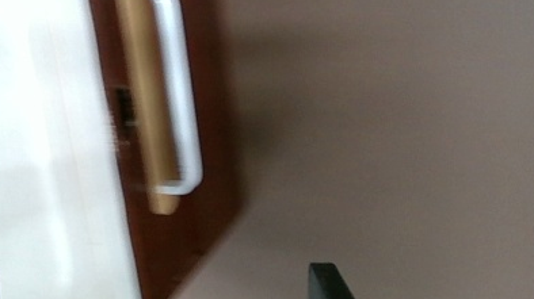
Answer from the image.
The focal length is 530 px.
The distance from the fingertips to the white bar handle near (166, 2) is 0.25 m.
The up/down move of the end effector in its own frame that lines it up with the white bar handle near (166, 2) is 0.07 m up.
